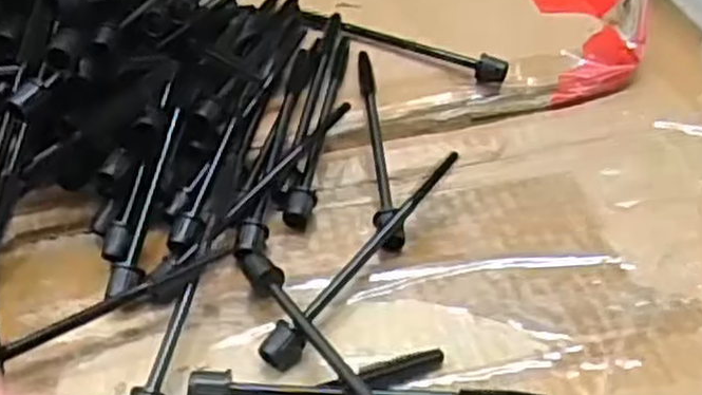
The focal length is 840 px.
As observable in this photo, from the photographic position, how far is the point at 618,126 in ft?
1.11

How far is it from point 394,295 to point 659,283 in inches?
3.48

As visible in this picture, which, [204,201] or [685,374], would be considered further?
[204,201]

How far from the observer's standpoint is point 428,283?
27.4 cm

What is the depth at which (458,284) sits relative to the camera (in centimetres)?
27.3

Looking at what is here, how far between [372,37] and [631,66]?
0.365 feet

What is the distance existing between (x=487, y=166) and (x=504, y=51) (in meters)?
0.06

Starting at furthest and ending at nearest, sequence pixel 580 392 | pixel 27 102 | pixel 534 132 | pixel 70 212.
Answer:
1. pixel 534 132
2. pixel 70 212
3. pixel 27 102
4. pixel 580 392

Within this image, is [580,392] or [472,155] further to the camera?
[472,155]

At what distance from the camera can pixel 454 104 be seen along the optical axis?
0.33 metres

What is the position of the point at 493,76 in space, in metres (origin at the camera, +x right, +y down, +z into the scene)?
(0.057, -0.049, 0.336)

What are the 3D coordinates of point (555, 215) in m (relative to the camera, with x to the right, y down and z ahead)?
(0.073, 0.007, 0.296)

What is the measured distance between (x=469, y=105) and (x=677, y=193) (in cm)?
8.6

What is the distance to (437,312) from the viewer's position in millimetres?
265

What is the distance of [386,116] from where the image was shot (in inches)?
12.89

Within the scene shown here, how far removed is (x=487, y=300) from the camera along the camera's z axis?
0.27 metres

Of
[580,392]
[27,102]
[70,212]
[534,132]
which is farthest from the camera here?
[534,132]

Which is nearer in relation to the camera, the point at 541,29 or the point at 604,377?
the point at 604,377

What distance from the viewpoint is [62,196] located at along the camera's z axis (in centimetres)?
30.3

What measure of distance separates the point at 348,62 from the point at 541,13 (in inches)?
3.93

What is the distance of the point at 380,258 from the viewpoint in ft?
0.93

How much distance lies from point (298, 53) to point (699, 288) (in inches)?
6.92

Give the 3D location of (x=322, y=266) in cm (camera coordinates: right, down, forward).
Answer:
(-1.0, 2.3, 28.0)
